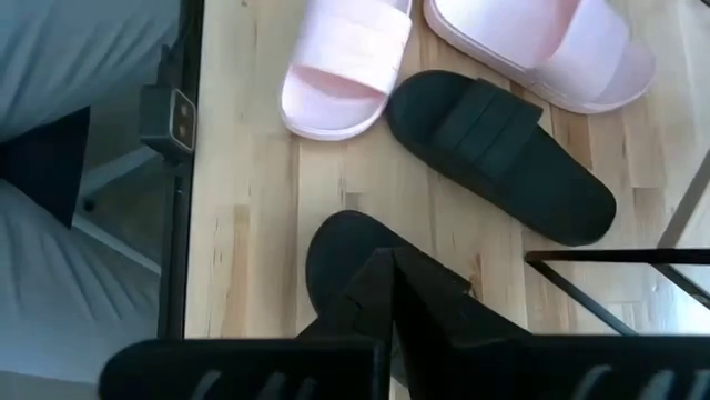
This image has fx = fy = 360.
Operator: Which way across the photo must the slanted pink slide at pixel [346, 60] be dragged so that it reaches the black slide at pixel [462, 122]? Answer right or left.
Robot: Right.
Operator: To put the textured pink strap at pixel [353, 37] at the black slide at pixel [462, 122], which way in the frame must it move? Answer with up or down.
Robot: Down.
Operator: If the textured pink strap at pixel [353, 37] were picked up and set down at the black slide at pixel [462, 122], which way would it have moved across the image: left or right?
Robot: Right.
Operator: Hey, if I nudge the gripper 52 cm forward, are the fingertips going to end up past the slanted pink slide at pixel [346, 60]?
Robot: Yes.
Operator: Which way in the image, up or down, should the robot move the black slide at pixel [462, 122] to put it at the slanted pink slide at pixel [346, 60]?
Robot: Up.
